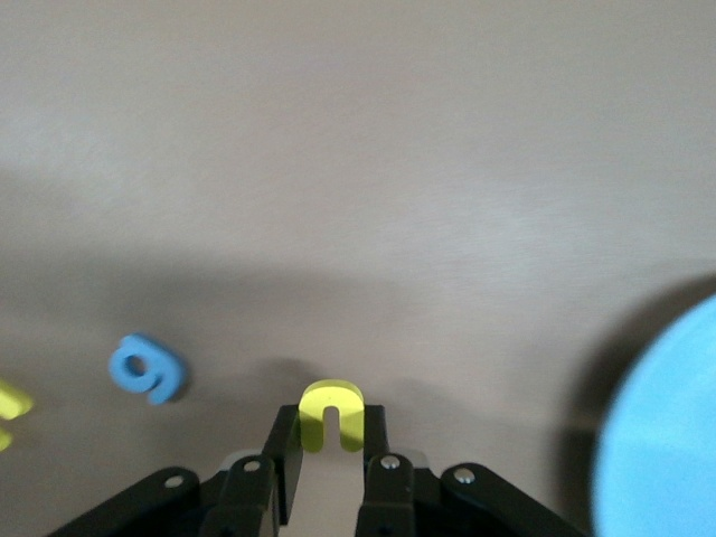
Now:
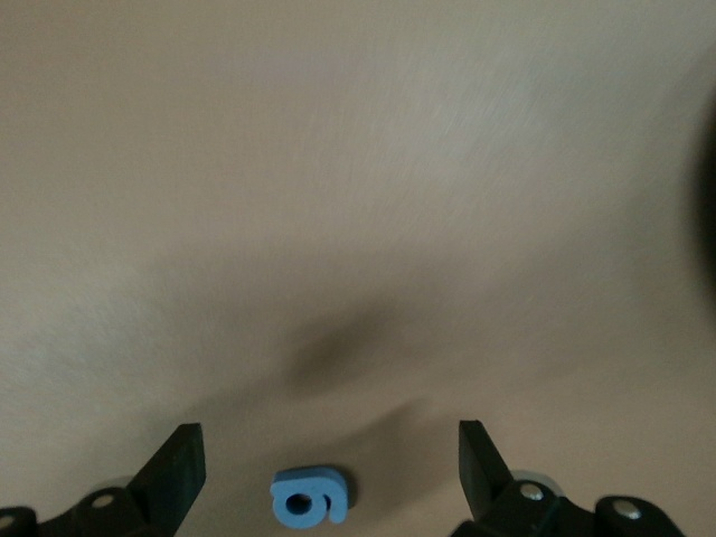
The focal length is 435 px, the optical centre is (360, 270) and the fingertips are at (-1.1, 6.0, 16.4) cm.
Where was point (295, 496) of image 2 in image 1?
[137, 358]
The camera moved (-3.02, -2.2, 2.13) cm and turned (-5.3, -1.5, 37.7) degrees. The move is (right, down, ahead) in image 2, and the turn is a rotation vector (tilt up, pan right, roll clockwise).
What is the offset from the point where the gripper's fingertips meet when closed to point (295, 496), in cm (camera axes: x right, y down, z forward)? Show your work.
Same point in image 1: (137, 358)
Lens distortion: small
With the camera's turn undone = (137, 358) rotated by (5.3, 1.5, -37.7) degrees = (240, 428)
Disparity in y = 428 - 496 = -68 px
Pixels from centre = 428 - 270 = 158 px
Depth = (focal length * move down - pixels from centre * move ahead) / disparity = (435 * (-2.2) - 158 * 2.13) / (-68) = (-957 - 336.54) / (-68) = -1293.54 / (-68) = 19.0 cm
Right of the camera = (x - centre x) * depth / focal length = (295 - 360) * 19.0 / 435 = -2.8 cm
Down from the camera = (y - centre y) * depth / focal length = (496 - 270) * 19.0 / 435 = 9.9 cm
From the fingertips = (right, down, depth) - fingertips = (-2.8, 9.9, 19.0) - (-1.1, 6.0, 16.4) = (-1.7, 3.9, 2.6) cm
Would the fingertips close on that exact spot? no
